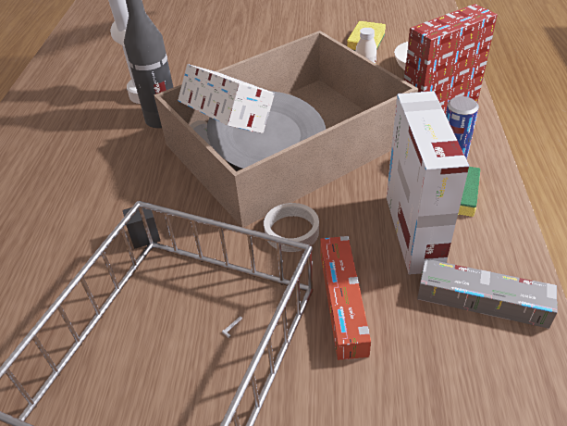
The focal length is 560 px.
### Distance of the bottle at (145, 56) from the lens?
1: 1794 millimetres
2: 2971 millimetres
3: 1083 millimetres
3: 1083 millimetres

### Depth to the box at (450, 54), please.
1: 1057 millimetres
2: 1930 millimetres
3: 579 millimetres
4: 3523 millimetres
1: 1057 millimetres

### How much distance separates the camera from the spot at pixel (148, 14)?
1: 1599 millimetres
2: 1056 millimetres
1: 1599 millimetres

